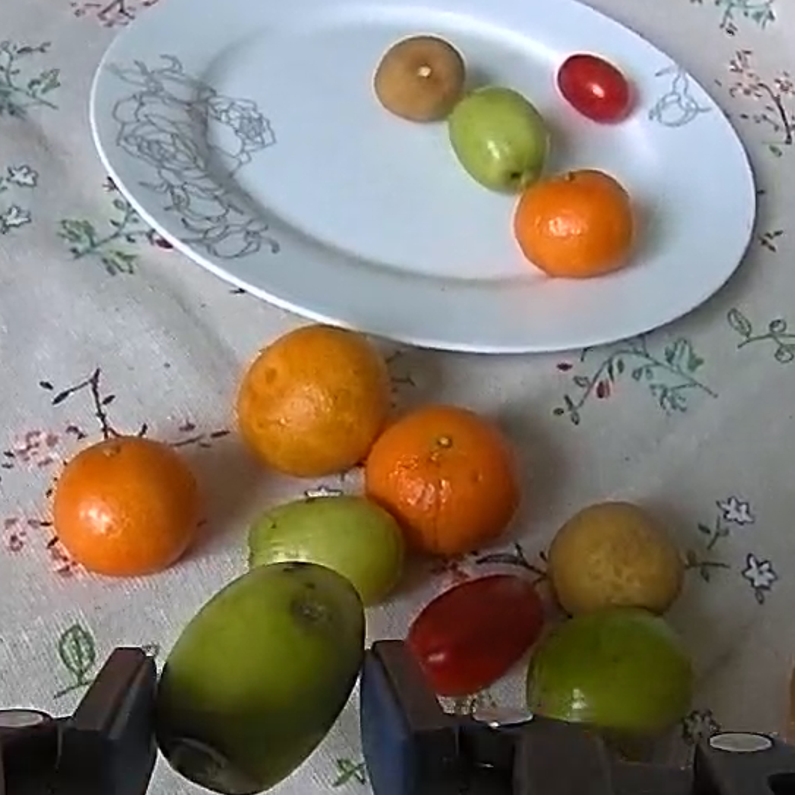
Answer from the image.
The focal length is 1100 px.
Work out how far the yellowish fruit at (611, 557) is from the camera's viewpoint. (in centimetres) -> About 21.5 cm
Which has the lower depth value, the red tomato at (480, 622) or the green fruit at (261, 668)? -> The green fruit
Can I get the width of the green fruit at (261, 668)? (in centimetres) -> About 2.4 cm
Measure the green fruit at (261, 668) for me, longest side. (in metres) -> About 0.036 m
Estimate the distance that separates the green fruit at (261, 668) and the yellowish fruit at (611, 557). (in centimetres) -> About 10.0 cm
